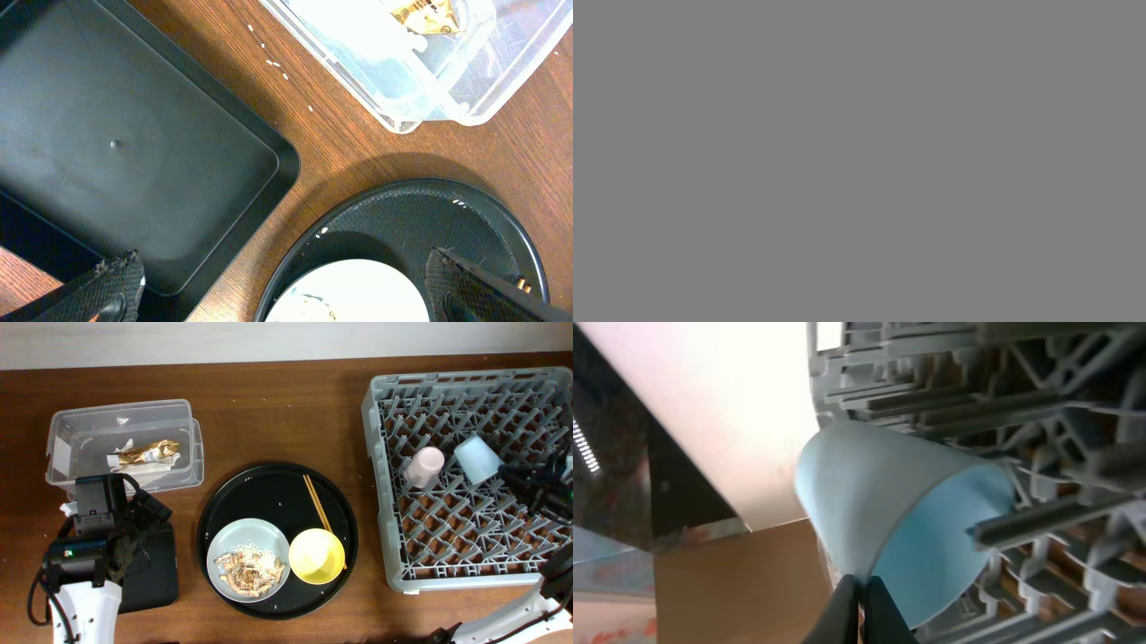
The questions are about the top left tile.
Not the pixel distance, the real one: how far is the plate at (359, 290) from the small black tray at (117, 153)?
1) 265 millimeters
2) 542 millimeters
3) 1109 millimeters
1) 265 millimeters
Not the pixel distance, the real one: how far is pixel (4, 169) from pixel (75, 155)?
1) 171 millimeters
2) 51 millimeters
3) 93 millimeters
2) 51 millimeters
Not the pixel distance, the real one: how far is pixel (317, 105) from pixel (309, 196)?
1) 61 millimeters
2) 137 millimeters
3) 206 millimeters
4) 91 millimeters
4) 91 millimeters
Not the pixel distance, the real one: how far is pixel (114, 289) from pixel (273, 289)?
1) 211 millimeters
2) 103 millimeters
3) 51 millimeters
1) 211 millimeters
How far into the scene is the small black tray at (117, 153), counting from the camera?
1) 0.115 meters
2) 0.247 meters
2) 0.247 meters
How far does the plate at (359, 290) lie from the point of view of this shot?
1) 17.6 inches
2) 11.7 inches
2) 11.7 inches
